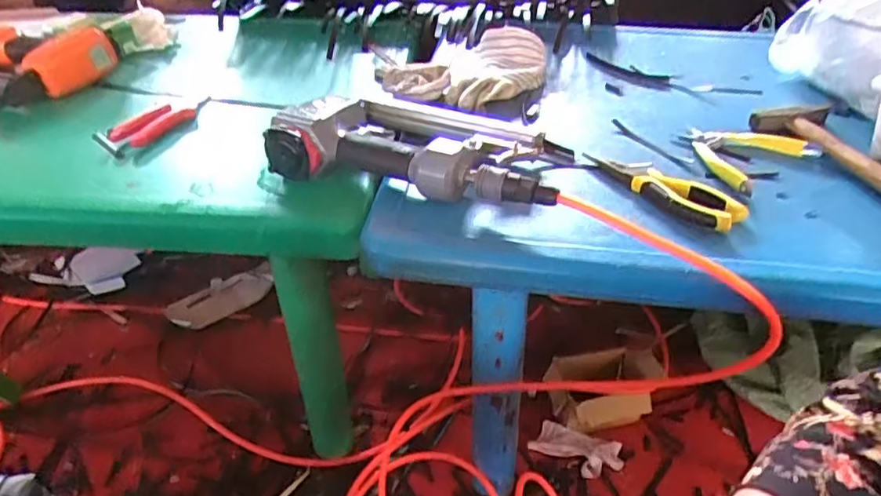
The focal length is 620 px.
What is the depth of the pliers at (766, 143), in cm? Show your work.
Opposite edges: (692, 146), (821, 154)
Actual size across the line of sight ~ 13.3 cm
Apparent size = sqrt((821 - 692)**2 + (154 - 146)**2) = 129 px
Distance = focal length * actual size / apparent size = 620 * 13.3 / 129 = 63.9 cm
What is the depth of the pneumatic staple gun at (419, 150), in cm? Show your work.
Opposite edges: (271, 117), (575, 160)
Actual size across the line of sight ~ 30.8 cm
Apparent size = sqrt((575 - 271)**2 + (160 - 117)**2) = 307 px
Distance = focal length * actual size / apparent size = 620 * 30.8 / 307 = 62.2 cm
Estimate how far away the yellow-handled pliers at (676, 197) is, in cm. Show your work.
Opposite edges: (582, 153), (747, 217)
Actual size across the line of sight ~ 16.9 cm
Apparent size = sqrt((747 - 582)**2 + (217 - 153)**2) = 177 px
Distance = focal length * actual size / apparent size = 620 * 16.9 / 177 = 59.2 cm
